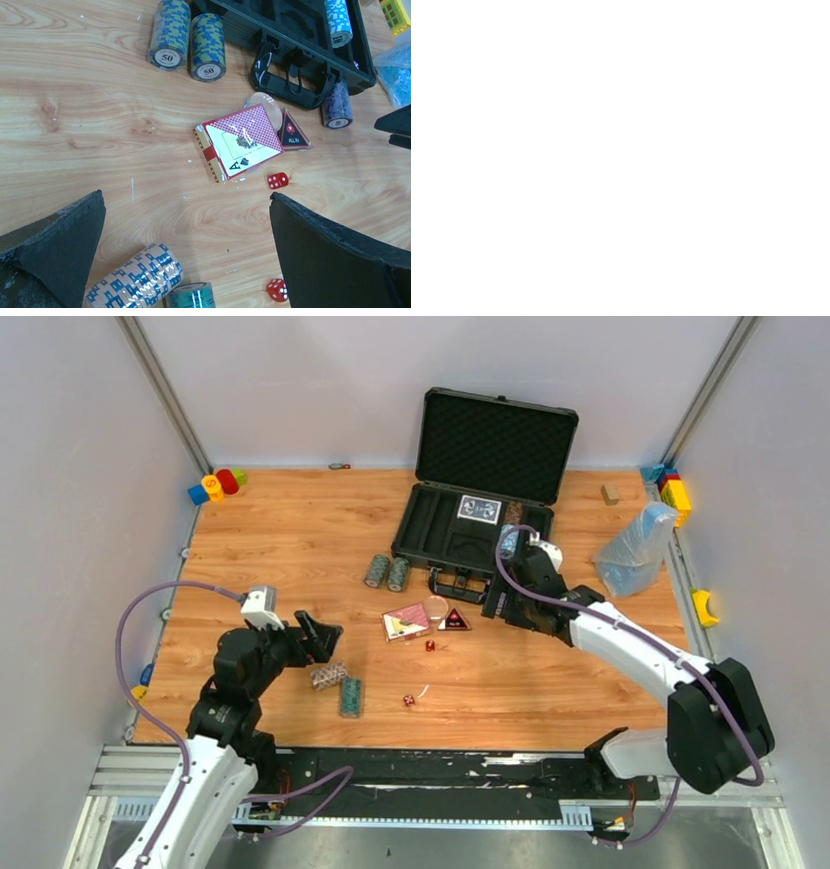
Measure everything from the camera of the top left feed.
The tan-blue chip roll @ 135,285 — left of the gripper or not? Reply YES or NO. YES
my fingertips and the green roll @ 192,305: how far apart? roughly 12.0 cm
